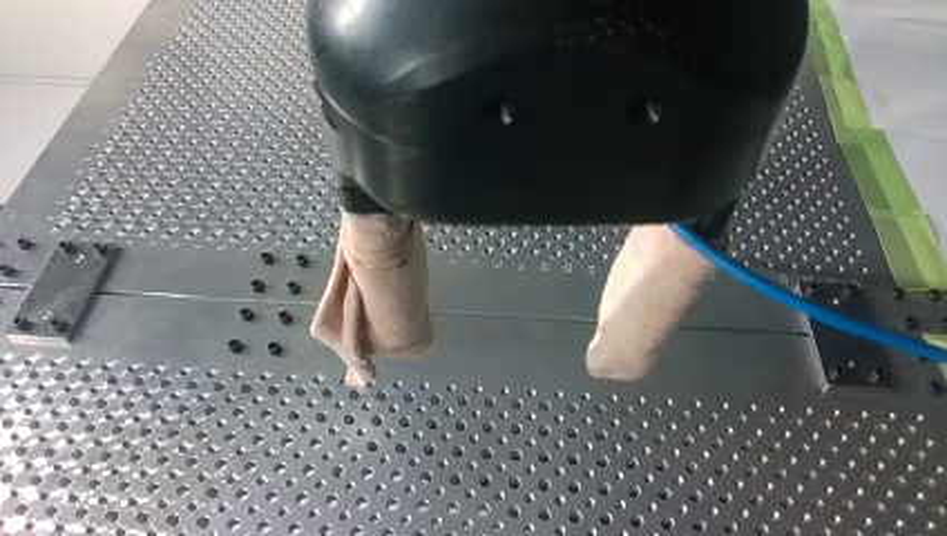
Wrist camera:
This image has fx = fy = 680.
(1) How far does the small bolted plate @ 48,318 extend at its longest, in centimetres? A rough figure will do. Return JSON.
Solution: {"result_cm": 10}
(2) Give me the depth of the small bolted plate @ 48,318. I need it in centimetres. A rough figure will do. Return JSON.
Solution: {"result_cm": 53}
